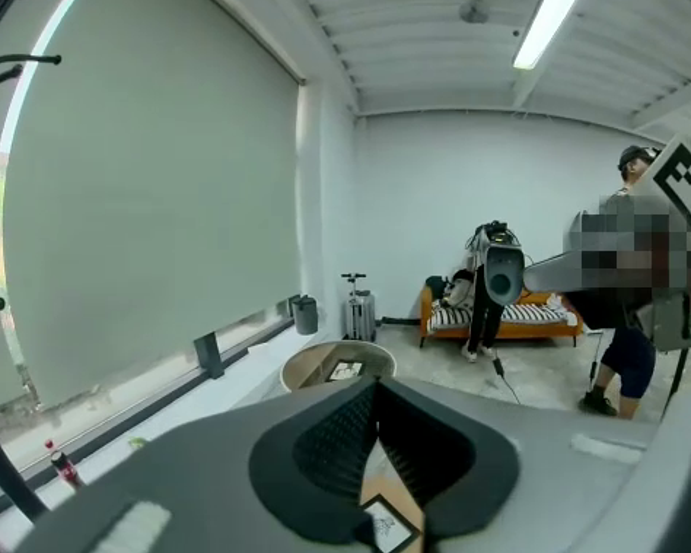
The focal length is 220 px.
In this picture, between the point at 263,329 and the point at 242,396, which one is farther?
the point at 263,329

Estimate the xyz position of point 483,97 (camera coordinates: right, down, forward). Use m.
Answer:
(1.550, -2.151, 1.837)

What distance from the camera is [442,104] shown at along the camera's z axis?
6.654 ft

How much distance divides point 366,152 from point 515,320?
257.9 cm

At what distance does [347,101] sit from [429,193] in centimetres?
144.1

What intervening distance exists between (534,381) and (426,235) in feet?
6.261

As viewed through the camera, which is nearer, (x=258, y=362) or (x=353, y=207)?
(x=258, y=362)

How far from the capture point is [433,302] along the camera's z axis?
214.9 centimetres

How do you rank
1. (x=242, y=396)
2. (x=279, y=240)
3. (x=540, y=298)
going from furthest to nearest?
(x=540, y=298), (x=279, y=240), (x=242, y=396)

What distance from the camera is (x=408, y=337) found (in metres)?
2.397

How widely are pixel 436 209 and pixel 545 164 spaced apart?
1550mm

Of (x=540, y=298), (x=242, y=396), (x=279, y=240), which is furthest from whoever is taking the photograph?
(x=540, y=298)

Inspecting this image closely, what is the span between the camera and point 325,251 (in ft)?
6.173

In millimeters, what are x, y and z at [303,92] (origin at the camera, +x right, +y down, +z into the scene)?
(-426, -1637, 1644)

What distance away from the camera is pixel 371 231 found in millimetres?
2717

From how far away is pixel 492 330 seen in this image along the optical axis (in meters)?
1.749

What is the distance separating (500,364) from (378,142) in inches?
109.79

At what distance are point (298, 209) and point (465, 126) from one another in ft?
7.343

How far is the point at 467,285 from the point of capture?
202.4 centimetres

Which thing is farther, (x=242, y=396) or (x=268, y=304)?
(x=268, y=304)

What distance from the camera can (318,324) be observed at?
187.6cm

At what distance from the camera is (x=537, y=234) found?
203.2 centimetres

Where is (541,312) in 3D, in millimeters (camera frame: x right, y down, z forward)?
(1975, 391, 1706)
